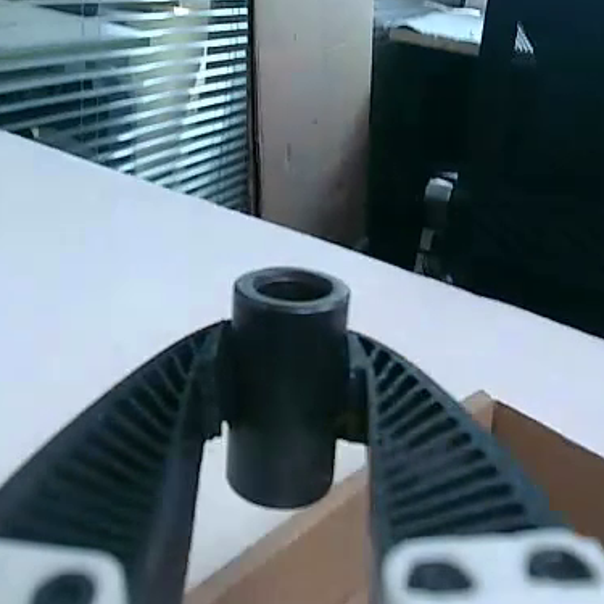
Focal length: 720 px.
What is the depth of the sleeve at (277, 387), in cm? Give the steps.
Physical size: about 1.9 cm
Edge pixels: (232, 384), (346, 392)
Size in pixels = sqrt((346 - 232)^2 + (392 - 384)^2) = 114 px
Distance = focal length * physical size / size in pixels = 720 * 1.9 / 114 = 12.0 cm
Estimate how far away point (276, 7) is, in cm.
103.5
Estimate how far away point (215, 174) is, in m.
1.145
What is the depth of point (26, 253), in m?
0.382
